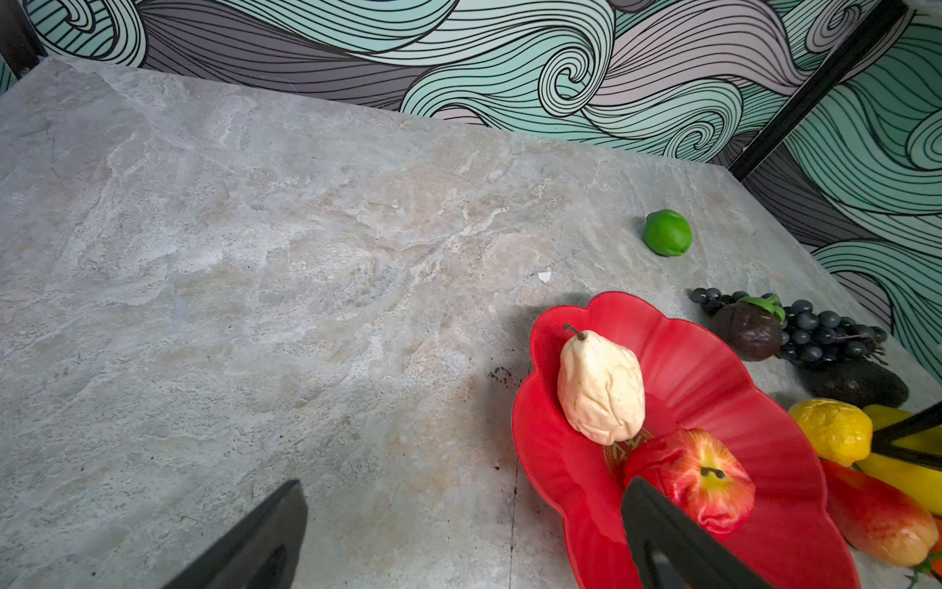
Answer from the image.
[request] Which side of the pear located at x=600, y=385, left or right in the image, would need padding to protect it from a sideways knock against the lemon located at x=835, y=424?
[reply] right
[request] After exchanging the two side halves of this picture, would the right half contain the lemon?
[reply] no
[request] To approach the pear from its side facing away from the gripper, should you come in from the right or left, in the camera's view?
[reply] right
